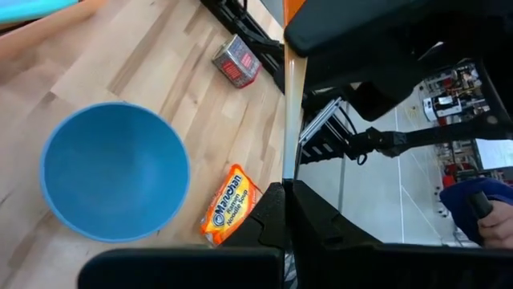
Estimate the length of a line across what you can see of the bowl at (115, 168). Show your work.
Real size ≈ 14.6 cm
Opposite edges: (115, 103), (115, 242)
Size in pixels = 242 − 103 = 139 px
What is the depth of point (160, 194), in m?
0.33
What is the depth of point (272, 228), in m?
0.07
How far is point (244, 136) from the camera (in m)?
0.52
